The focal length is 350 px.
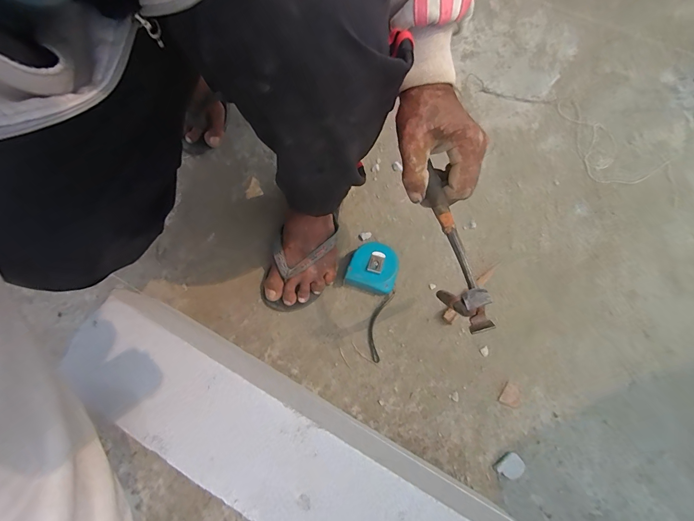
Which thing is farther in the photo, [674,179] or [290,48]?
[674,179]

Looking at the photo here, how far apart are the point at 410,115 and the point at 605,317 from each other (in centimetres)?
47.6

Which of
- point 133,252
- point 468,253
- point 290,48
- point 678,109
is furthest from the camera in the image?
point 678,109

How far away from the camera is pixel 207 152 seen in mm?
667

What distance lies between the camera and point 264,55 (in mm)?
165

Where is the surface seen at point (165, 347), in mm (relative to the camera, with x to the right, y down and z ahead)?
(-187, 90, 361)

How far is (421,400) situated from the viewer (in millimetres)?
523

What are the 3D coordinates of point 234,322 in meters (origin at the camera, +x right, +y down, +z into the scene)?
(-0.184, 0.100, 0.569)

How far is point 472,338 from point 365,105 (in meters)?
0.44

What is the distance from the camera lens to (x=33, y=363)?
24.3 cm

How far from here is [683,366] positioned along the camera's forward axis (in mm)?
531

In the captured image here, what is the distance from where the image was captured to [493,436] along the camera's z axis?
0.51 meters

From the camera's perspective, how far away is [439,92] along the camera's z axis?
32.6 cm

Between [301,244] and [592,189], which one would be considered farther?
[592,189]

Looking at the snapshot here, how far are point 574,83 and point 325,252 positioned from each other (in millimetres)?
602

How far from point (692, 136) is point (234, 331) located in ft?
2.97

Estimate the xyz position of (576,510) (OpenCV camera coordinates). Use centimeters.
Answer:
(31.2, 34.0, 47.5)

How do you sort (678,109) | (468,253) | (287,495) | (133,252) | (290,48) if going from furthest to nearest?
1. (678,109)
2. (468,253)
3. (133,252)
4. (287,495)
5. (290,48)

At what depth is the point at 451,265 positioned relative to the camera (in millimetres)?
587

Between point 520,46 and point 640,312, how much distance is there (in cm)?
56.1

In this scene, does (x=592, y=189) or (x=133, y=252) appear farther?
(x=592, y=189)

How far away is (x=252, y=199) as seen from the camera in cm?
63.9

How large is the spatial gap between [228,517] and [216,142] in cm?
60.9
